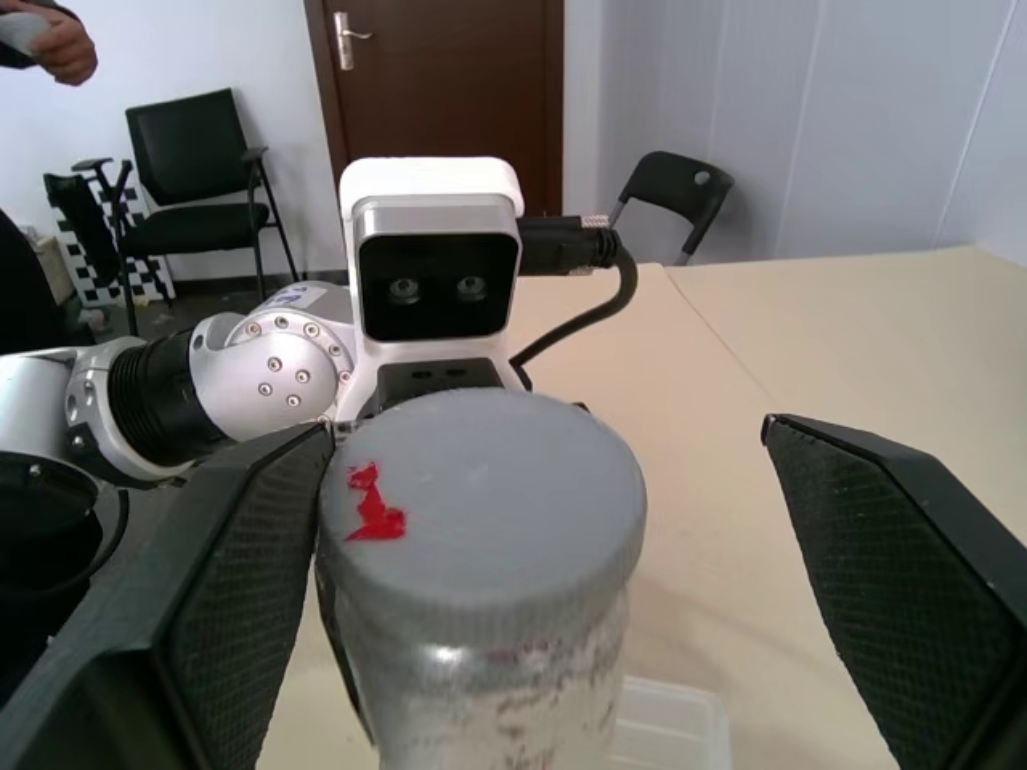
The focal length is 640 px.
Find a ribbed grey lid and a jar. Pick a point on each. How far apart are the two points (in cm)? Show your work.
Ribbed grey lid: at (519, 493), depth ≈ 9.1 cm
Jar: at (475, 610), depth ≈ 7.6 cm
Gap across the image ≈ 1.3 cm
Depth gap = 9.1 − 7.6 = 1.5 cm
Total distance = √(gap across the image² + depth gap²) = √(1.3² + 1.5²) = 2.0 cm
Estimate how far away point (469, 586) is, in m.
0.078
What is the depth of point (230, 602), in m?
0.065
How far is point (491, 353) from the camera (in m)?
0.188
